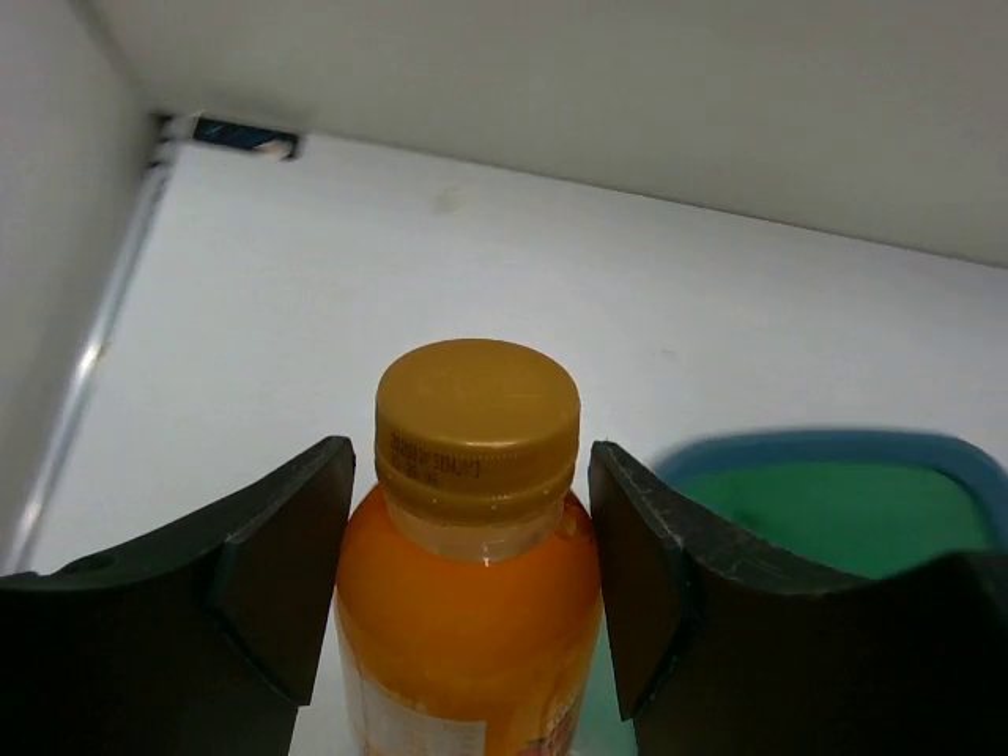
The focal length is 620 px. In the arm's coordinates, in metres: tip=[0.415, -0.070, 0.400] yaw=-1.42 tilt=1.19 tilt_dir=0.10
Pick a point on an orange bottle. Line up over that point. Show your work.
Orange bottle: pixel (470, 599)
Spot straight below the gripper: (469, 453)
Error right in the image: about -0.002 m
Error up in the image: about -0.033 m
Image right, in the arm's axes = (cos(yaw), sin(yaw)) = (cos(-1.42), sin(-1.42)) = (0.150, -0.989)
Image up, in the arm's axes = (-sin(yaw), cos(yaw)) = (0.989, 0.150)
Move = error right * image right + error up * image up = -0.002 * (0.150, -0.989) + (-0.033) * (0.989, 0.150) = (-0.033, -0.003) m
Goal = tip + move = (0.415, -0.070) + (-0.033, -0.003) = (0.382, -0.073) m
Distance to move = sqrt((-0.033)^2 + (-0.003)^2) = 0.033 m
Lined up before the move (within 0.02 m)? 0.033 >= 0.02, so no
